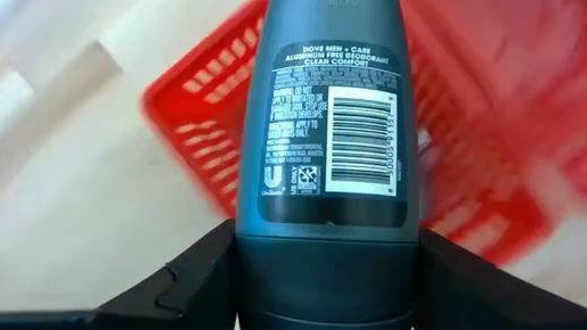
Tell me if the grey oval bottle at (327, 113) is nearer to the camera than 4.5 centimetres. Write 1 for yes and 0 for no.
0
What's the range from the camera to pixel (355, 81)? Tell me briefly.
Close to 8.4 centimetres.
Estimate how far from the lens pixel (6, 303) is. Tell me briefly.
About 21.3 centimetres.
Depth of pixel (519, 165) from the viewer? Tell me briefly.
20.3 centimetres.
Checking: how far is pixel (147, 270) from my camera right now? Tell me briefly.
I'd say 21.3 centimetres.
